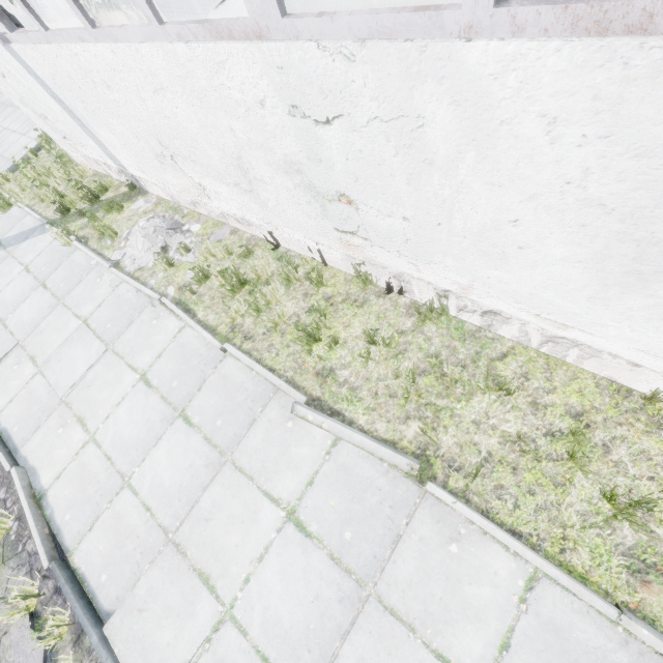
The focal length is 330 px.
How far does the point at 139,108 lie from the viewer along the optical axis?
165 inches

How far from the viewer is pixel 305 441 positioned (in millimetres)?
3715

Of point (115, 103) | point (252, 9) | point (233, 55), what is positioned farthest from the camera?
point (115, 103)

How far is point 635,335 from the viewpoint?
251 centimetres

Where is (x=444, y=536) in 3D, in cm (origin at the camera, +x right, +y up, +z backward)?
(101, -183, -296)

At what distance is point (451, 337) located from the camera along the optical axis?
378 cm

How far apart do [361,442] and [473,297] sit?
187 cm

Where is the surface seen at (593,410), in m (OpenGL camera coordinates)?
(2.42, -0.73, -3.07)

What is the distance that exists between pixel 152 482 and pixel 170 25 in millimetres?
4613

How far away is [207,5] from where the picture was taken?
8.75m

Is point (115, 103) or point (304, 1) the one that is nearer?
point (115, 103)

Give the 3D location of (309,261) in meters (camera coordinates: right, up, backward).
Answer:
(-0.33, 1.04, -4.92)

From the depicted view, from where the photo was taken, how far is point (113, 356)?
5.20 metres

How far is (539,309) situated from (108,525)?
523 centimetres

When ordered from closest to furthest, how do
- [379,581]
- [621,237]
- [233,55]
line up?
[621,237] < [233,55] < [379,581]

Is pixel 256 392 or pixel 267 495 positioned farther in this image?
pixel 256 392

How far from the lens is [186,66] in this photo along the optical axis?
2971 mm

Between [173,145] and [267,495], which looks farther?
[173,145]

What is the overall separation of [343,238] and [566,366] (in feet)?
8.84

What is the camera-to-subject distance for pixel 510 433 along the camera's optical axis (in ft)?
10.4

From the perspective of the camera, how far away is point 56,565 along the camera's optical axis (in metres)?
3.76

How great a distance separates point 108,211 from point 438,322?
7.35 m

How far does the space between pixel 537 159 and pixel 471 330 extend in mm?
2154
